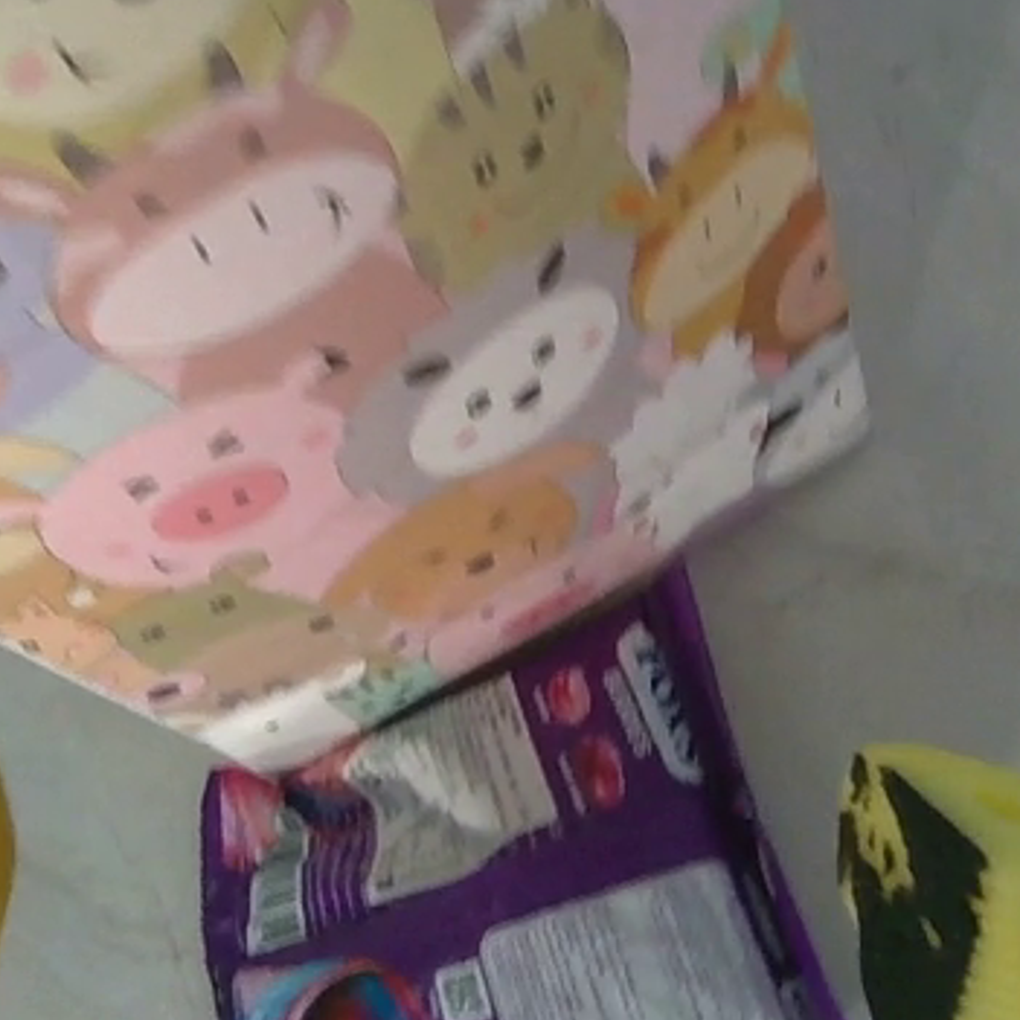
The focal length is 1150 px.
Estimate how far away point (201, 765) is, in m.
0.364
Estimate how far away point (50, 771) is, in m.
0.383
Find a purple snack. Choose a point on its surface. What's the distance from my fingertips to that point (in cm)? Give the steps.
Where the fingertips would meet: pixel (423, 806), depth: about 9.3 cm
Purple snack: pixel (565, 896), depth: about 27.1 cm
Forward = object depth - fingertip depth = 27.1 - 9.3 = 17.8 cm
Right of the fingertips: about 3.7 cm
Down from the fingertips: about 8.9 cm
Distance = sqrt(forward^2 + right^2 + down^2) = sqrt(17.8^2 + 3.7^2 + 8.9^2) = 20.2 cm
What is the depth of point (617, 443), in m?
0.265
